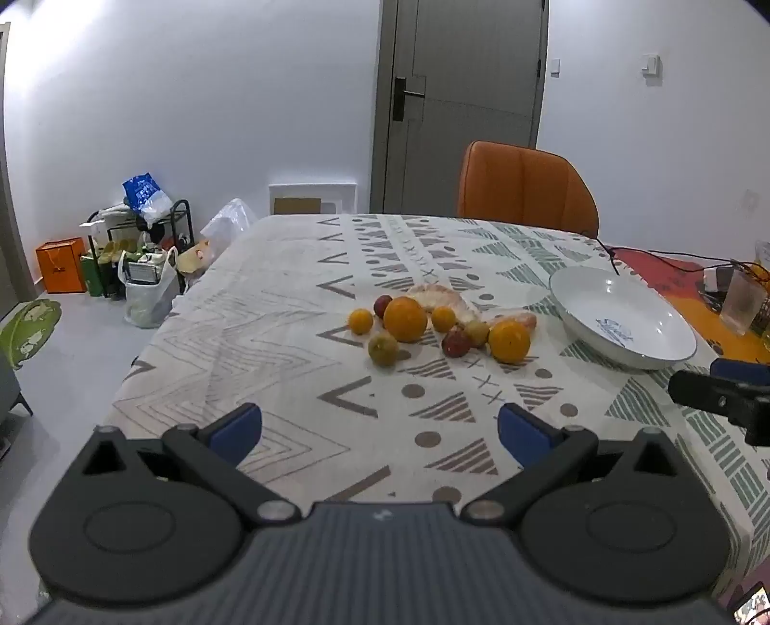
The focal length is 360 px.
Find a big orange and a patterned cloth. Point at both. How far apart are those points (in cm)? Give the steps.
Big orange: pixel (404, 319), depth ≈ 31.8 cm
Patterned cloth: pixel (260, 332), depth ≈ 32.5 cm
Offset in the image plane ≈ 13.6 cm
Depth offset = 32.5 - 31.8 = 0.7 cm
Straight-line distance = √(offset in the image plane² + depth offset²) = √(13.6² + 0.7²) = 13.6 cm
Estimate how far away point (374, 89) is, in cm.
149.0
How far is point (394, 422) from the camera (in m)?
0.250
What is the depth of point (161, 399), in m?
0.242
